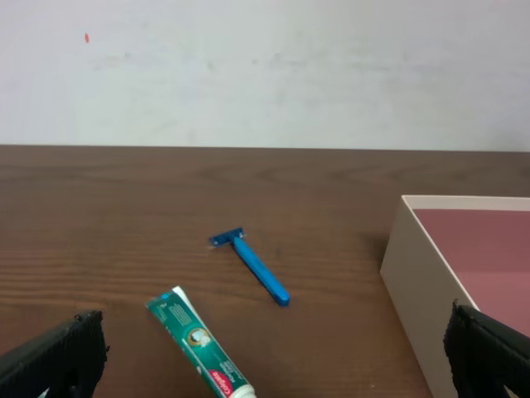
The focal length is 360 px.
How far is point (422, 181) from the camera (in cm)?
54.3
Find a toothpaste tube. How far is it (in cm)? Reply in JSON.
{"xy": [171, 309], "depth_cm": 29.8}
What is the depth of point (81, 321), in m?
0.08
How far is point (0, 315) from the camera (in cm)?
29.9
